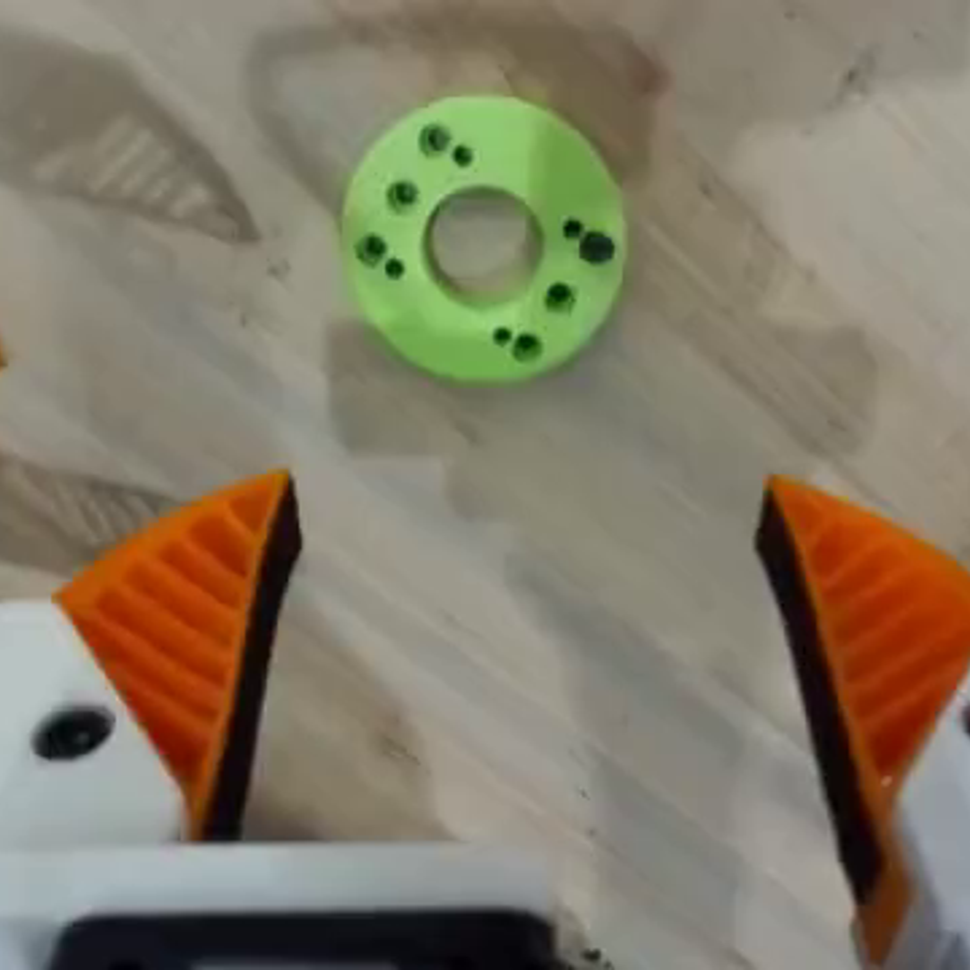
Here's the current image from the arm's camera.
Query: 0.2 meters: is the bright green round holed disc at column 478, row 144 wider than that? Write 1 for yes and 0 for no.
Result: 0
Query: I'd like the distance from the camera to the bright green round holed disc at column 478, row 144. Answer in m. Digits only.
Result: 0.292
